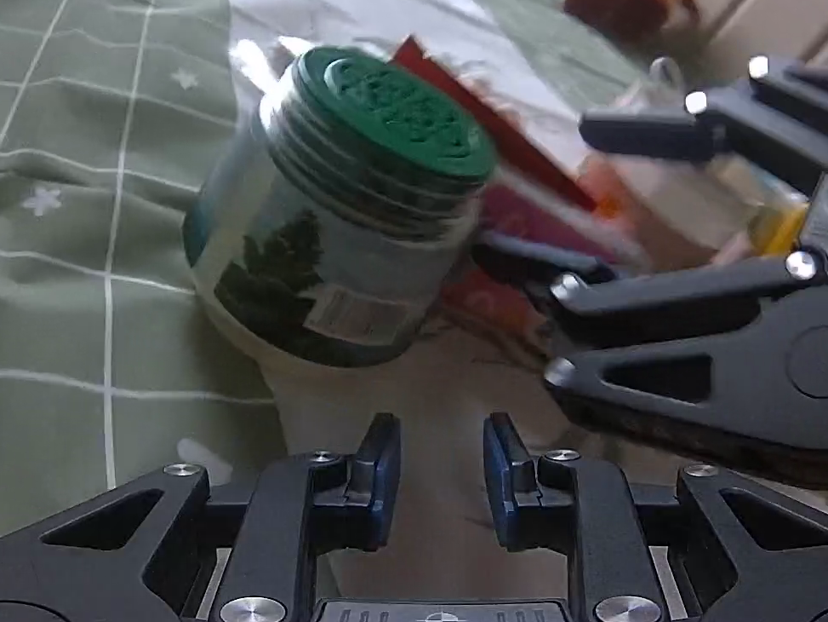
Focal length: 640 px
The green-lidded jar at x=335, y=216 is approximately 7 cm in width.
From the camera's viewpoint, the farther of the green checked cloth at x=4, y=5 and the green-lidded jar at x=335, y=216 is the green checked cloth.
